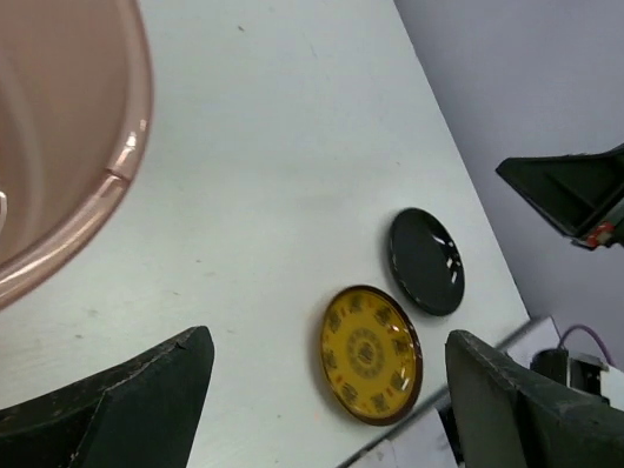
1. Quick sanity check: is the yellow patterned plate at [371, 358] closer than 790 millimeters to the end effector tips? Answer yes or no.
yes
